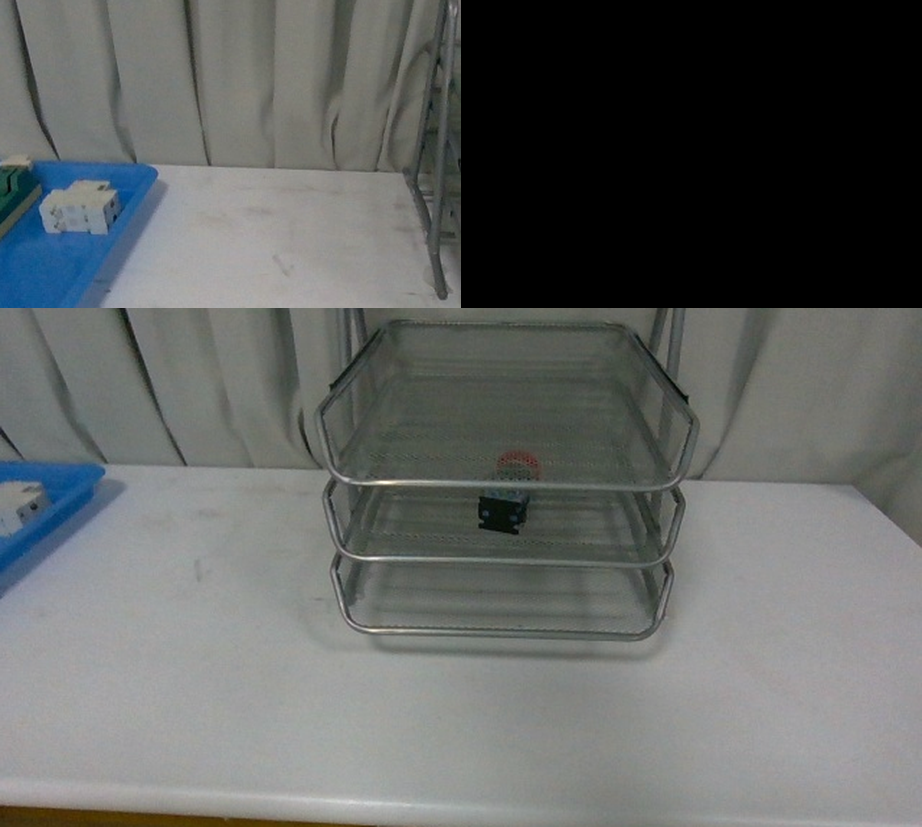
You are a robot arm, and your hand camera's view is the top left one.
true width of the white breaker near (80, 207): 90 mm
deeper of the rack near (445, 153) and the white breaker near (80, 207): The white breaker
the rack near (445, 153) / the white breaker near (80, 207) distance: 405 mm
